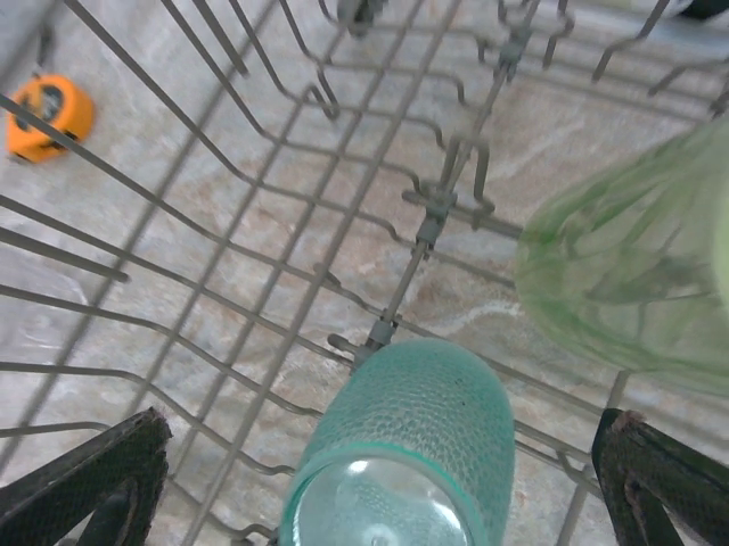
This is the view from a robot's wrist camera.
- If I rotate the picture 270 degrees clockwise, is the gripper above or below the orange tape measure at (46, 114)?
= above
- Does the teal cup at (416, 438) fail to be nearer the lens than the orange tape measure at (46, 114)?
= no
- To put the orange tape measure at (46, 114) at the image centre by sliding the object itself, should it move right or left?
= right
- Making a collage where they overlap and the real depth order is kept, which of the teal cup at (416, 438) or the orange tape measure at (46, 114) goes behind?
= the orange tape measure
